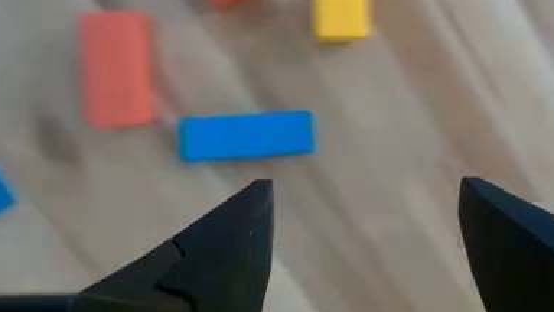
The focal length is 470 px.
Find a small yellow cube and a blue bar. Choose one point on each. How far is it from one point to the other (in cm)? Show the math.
Small yellow cube: at (341, 10), depth: about 26.4 cm
Blue bar: at (244, 135), depth: about 27.4 cm
Gap in the image plane: about 9.0 cm
Depth gap = 27.4 - 26.4 = 1.0 cm
Straight-line distance = sqrt(gap in the image plane^2 + depth gap^2) = sqrt(9.0^2 + 1.0^2) = 9.1 cm
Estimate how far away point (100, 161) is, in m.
0.28
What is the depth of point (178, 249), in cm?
7.2
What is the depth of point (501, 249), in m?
0.09
